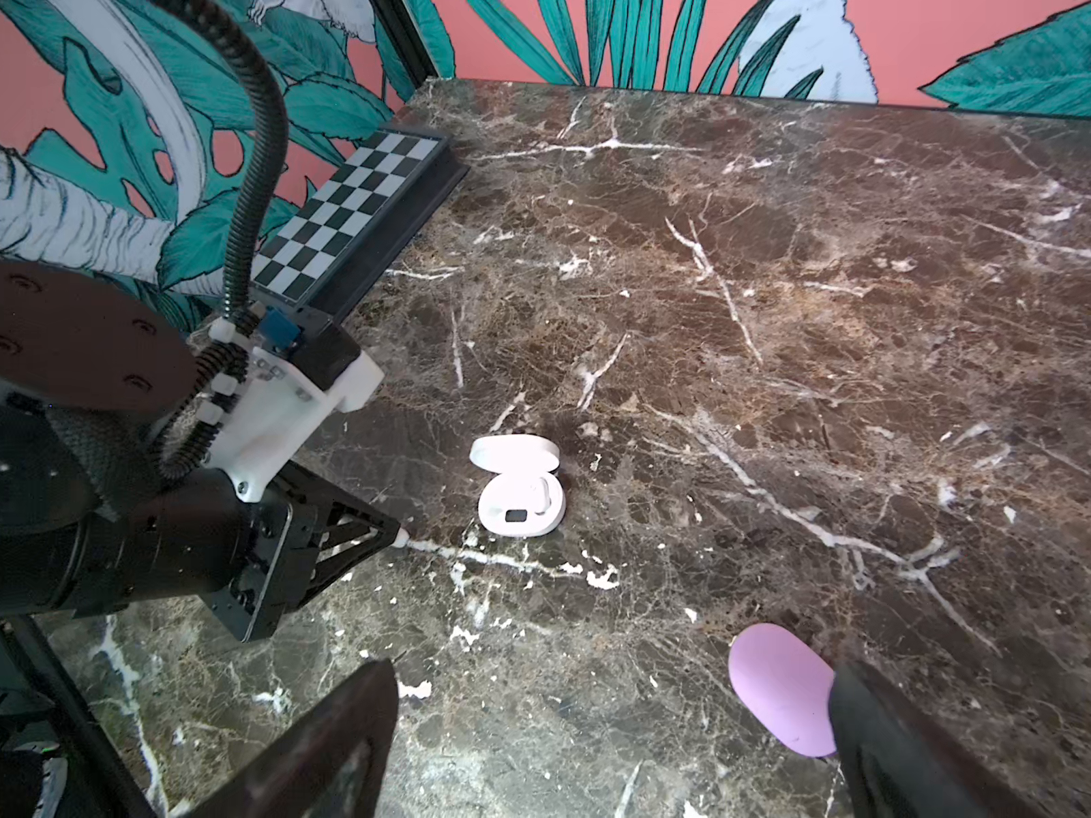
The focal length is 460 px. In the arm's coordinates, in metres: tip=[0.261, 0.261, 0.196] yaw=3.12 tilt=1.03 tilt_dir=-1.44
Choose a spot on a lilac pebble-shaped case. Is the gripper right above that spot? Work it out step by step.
Lilac pebble-shaped case: pixel (783, 697)
Going straight down, the gripper lands at: (690, 707)
Error right in the image: about 0.046 m
Error up in the image: about 0.002 m
Image right, in the arm's axes = (cos(yaw), sin(yaw)) = (cos(3.12), sin(3.12)) = (-1.000, 0.022)
Image up, in the arm's axes = (-sin(yaw), cos(yaw)) = (-0.022, -1.000)
Move = error right * image right + error up * image up = 0.046 * (-1.000, 0.022) + 0.002 * (-0.022, -1.000) = (-0.046, -0.001) m
Target = tip + move = (0.261, 0.261) + (-0.046, -0.001) = (0.215, 0.260) m
Length of the move = sqrt((-0.046)^2 + (-0.001)^2) = 0.046 m
Lined up (within 0.02 m)? 0.046 >= 0.02, so no
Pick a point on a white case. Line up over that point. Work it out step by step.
White case: pixel (520, 496)
Going straight down, the gripper lands at: (690, 707)
Error right in the image: about -0.100 m
Error up in the image: about 0.115 m
Image right, in the arm's axes = (cos(yaw), sin(yaw)) = (cos(3.12), sin(3.12)) = (-1.000, 0.022)
Image up, in the arm's axes = (-sin(yaw), cos(yaw)) = (-0.022, -1.000)
Move = error right * image right + error up * image up = -0.100 * (-1.000, 0.022) + 0.115 * (-0.022, -1.000) = (0.097, -0.117) m
Target = tip + move = (0.261, 0.261) + (0.097, -0.117) = (0.358, 0.144) m
Length of the move = sqrt(0.097^2 + (-0.117)^2) = 0.152 m
Lined up to begin with (within 0.02 m)? 0.152 >= 0.02, so no
